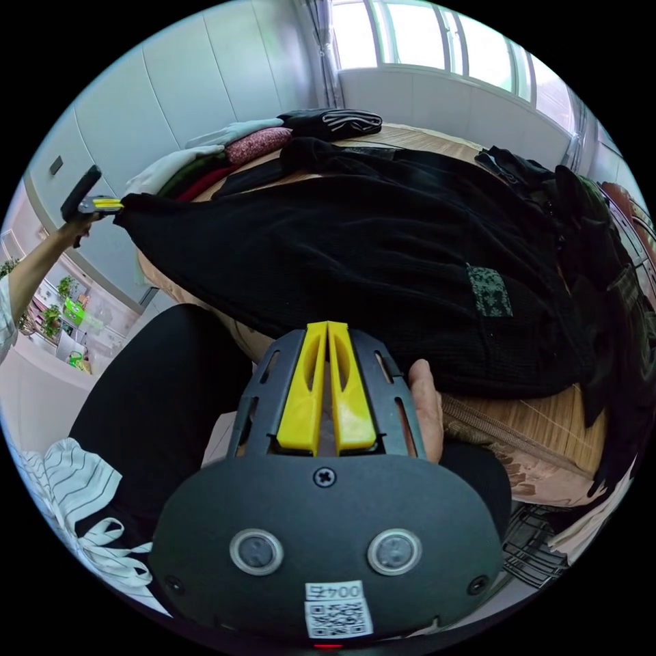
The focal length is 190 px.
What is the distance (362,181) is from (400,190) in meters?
0.081

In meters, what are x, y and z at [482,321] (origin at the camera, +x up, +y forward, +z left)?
(0.015, 0.189, -0.184)

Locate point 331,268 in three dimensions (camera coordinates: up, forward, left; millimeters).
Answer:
(86, 244, -2)

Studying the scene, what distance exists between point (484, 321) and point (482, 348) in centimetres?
3.8

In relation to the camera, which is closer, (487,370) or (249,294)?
(487,370)

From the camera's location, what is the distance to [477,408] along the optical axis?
164 millimetres

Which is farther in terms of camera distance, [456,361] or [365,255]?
[365,255]

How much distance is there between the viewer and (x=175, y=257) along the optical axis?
0.336m

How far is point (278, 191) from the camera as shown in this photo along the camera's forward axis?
1.220ft

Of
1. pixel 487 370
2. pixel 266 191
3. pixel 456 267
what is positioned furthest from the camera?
pixel 266 191

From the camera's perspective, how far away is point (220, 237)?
1.083 ft

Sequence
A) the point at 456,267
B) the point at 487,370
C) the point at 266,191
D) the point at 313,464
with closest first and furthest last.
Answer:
the point at 313,464
the point at 487,370
the point at 456,267
the point at 266,191

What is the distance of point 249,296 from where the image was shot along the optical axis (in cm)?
25.2

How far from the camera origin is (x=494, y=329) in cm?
18.1

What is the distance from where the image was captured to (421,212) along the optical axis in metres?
0.276

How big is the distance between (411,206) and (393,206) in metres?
0.034

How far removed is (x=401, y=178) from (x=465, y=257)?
0.286 meters

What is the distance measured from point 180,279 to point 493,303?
52.4 cm

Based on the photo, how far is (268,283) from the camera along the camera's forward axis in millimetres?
257

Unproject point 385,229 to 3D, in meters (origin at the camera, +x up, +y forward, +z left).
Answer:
(0.165, 0.272, -0.087)

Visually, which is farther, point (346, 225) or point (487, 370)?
point (346, 225)

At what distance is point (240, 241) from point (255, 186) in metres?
0.306

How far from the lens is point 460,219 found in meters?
0.249
